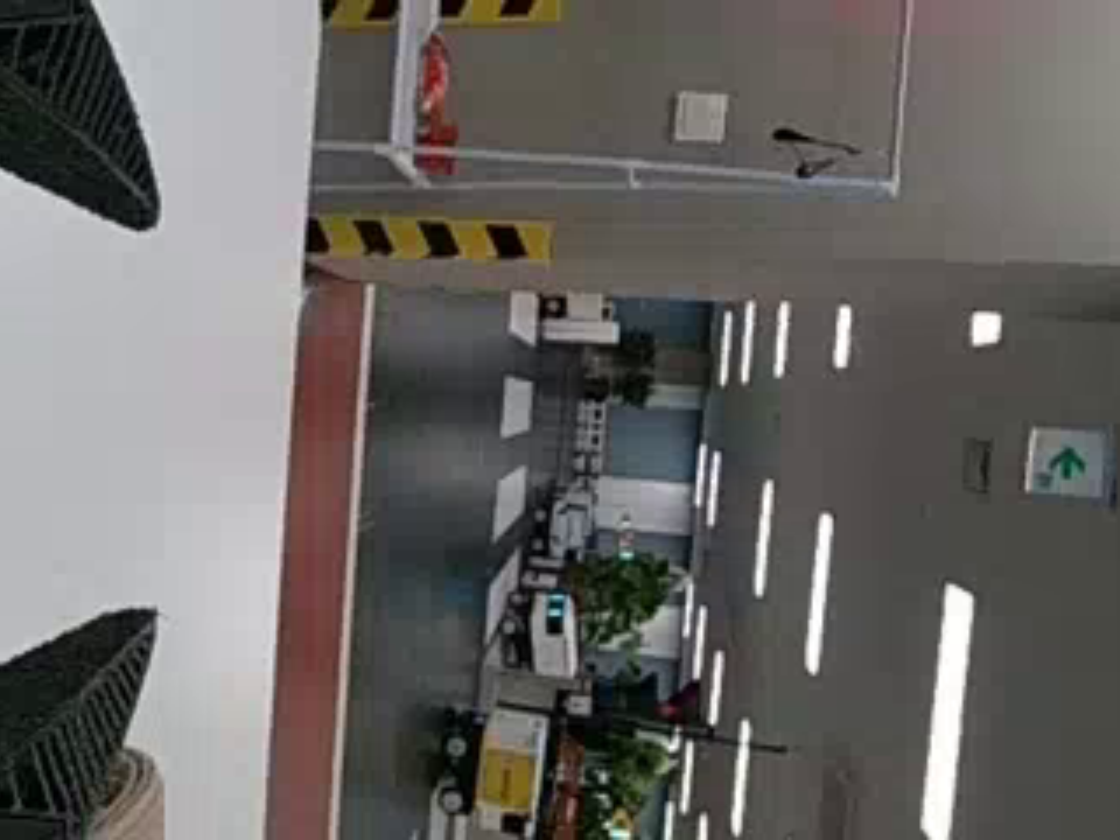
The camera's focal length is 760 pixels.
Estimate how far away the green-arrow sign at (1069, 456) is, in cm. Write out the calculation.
True size ≈ 22.7 cm
Endpoints: (1069, 428), (1069, 495)
Size in the image = 495 − 428 = 67 px
Distance from the camera = focal length × true size / size in the image = 760 × 22.7 / 67 = 257.5 cm
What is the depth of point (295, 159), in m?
0.487
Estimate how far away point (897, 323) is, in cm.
485.7
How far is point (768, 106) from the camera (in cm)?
188.9
